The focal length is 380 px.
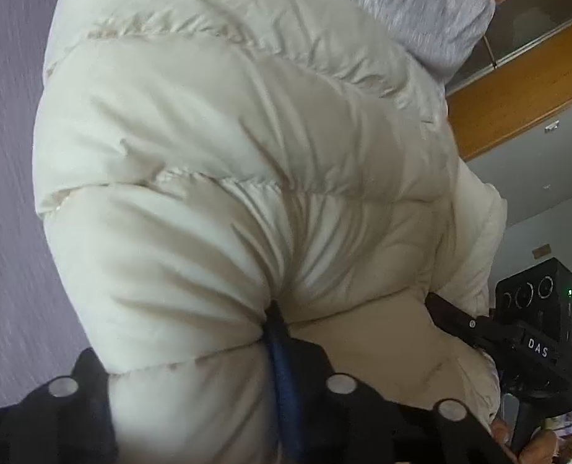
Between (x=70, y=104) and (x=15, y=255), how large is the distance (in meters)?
0.07

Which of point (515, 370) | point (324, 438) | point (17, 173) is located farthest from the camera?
point (515, 370)

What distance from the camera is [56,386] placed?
0.07 m

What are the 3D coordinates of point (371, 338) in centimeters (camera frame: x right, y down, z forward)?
(3.8, 4.5, 15.8)

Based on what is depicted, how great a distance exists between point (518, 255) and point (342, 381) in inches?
153.40

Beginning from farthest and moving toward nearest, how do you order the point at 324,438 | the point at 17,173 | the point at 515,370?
the point at 515,370 > the point at 17,173 > the point at 324,438

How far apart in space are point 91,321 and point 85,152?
0.04 meters

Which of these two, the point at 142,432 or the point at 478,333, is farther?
the point at 478,333

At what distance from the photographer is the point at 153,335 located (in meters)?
0.08

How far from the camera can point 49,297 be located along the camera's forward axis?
125mm

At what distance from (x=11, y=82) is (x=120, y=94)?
98 millimetres

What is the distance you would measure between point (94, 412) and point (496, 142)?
1.69 meters

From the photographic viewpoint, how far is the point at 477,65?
140.4 cm

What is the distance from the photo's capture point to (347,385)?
8.3 cm

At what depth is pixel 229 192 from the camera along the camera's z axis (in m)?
0.10

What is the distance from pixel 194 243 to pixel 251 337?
2.9 centimetres

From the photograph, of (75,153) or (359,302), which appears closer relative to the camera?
(75,153)

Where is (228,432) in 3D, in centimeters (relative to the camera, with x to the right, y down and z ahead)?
(-1.1, 4.6, 7.8)

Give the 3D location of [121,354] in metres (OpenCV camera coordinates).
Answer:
(-0.037, 0.029, 0.078)

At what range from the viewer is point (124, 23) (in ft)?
0.30

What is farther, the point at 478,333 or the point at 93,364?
the point at 478,333

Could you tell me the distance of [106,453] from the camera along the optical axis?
0.06m

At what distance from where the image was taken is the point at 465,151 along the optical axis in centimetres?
150.1
